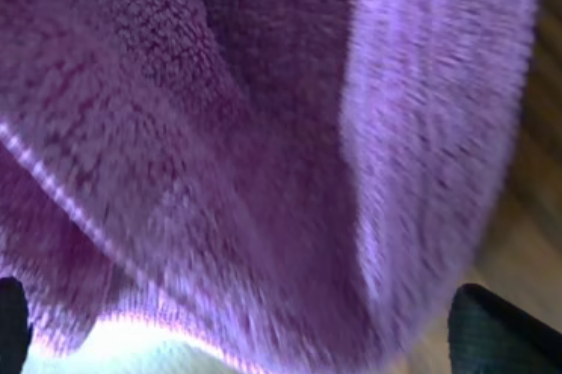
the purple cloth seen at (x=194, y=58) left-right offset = 10 mm left
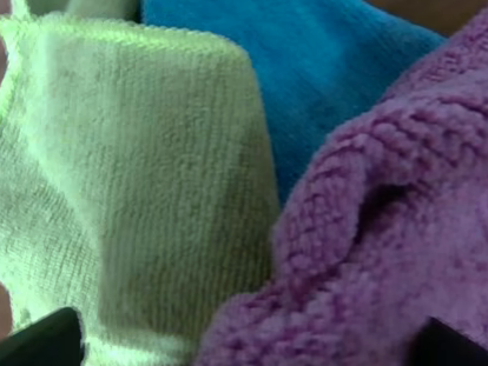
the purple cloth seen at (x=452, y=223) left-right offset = 44 mm right
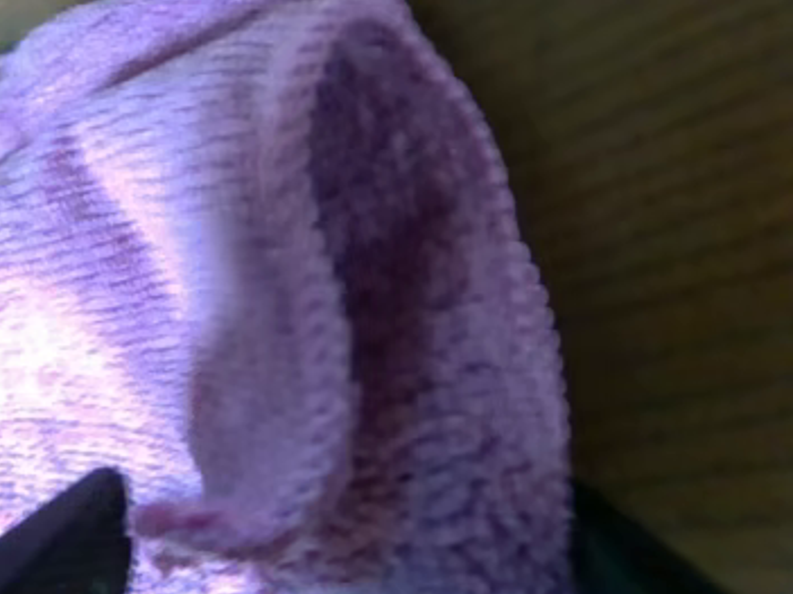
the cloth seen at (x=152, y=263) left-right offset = 25 mm left
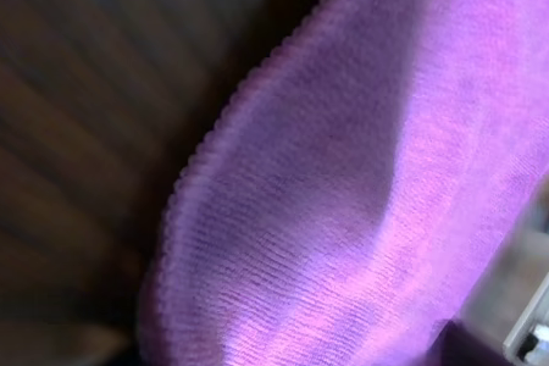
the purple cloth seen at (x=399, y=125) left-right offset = 33 mm right
